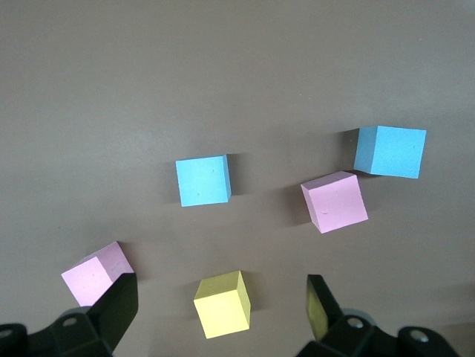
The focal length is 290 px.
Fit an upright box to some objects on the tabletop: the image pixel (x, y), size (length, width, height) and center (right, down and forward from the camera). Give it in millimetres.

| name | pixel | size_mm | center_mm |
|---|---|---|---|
| blue cube | [381, 150] | [64, 59, 61] | [195, -36, 377] |
| yellow cube | [222, 303] | [68, 65, 61] | [-17, 177, 416] |

